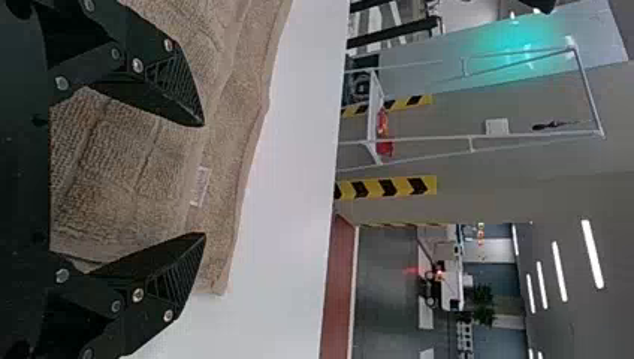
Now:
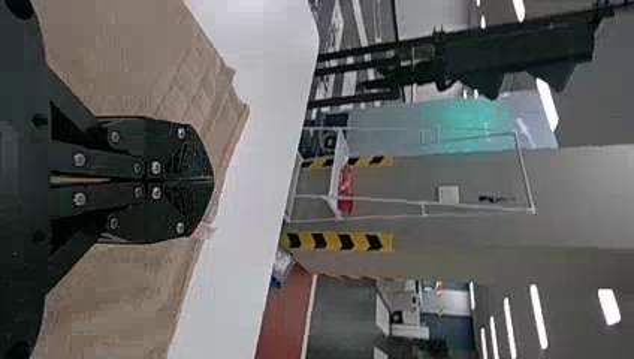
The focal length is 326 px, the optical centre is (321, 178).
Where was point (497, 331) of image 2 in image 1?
[544, 274]
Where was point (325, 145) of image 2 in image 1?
[356, 92]
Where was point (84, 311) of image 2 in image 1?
[127, 172]
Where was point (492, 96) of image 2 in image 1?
[546, 10]
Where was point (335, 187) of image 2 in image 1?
[373, 132]
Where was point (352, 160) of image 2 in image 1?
[387, 104]
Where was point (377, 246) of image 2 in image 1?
[421, 189]
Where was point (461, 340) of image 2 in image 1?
[505, 287]
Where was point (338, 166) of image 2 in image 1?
[374, 110]
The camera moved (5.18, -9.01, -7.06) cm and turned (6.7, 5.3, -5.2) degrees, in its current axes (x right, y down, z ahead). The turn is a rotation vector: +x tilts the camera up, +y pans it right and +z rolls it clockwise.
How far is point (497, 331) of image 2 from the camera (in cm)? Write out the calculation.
Same point in image 1: (544, 274)
Lens distortion: small
Corrected for the turn = (544, 274) rotated by (-6.7, -5.3, 5.2) degrees = (500, 329)
Shift in x = 500 - 497 = 3 px, too small to triangulate
Depth ≈ 818.0 cm
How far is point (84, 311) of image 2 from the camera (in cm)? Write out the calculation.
Same point in image 1: (127, 172)
Lens distortion: small
Corrected for the turn = (127, 172) rotated by (-6.7, -5.3, 5.2) degrees = (83, 191)
Shift in y = 191 - 311 = -120 px
Pixels from centre = 191 - 178 = 13 px
Depth = (focal length × move down - pixels from centre × move ahead) / shift = (326 × (-9.01) - 13 × (-7.06)) / (-120) = (-2937.26 - (-91.78)) / (-120) = -2845.48 / (-120) = 23.7 cm
